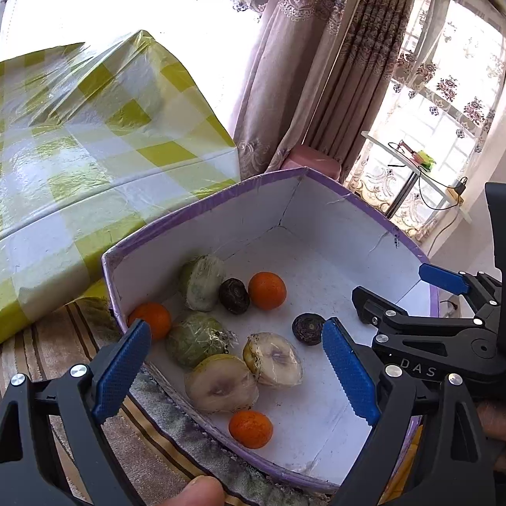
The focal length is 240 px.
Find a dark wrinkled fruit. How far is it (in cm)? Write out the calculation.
Location: (234, 297)
Opposite edges: (224, 281), (244, 311)
Apparent span = √((244 − 224)² + (311 − 281)²) = 36 px
Physical span ≈ 4.0 cm
Depth = focal length × physical span ÷ apparent span = 240 × 4.0 ÷ 36 = 26.7 cm
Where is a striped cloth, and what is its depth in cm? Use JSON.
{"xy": [160, 448], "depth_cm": 9.3}
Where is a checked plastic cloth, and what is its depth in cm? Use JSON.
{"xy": [55, 151], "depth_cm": 21.7}
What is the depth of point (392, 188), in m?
1.432
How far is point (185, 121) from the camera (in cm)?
28.7
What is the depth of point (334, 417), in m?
0.207
